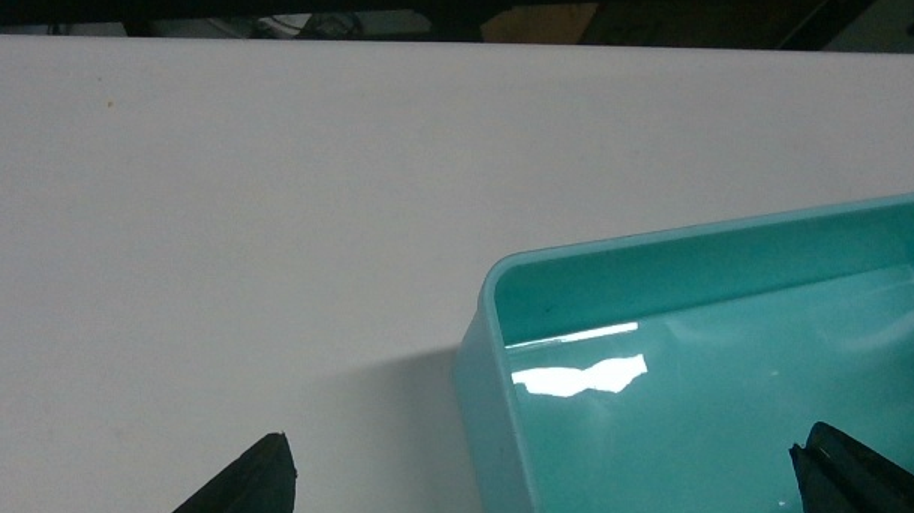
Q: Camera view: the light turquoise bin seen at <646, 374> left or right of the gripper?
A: Right.
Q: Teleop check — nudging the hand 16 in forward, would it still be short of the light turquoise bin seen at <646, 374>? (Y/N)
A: N.
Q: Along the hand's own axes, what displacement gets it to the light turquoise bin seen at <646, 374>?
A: 2.7 in right, 4.2 in down, 6.9 in forward.
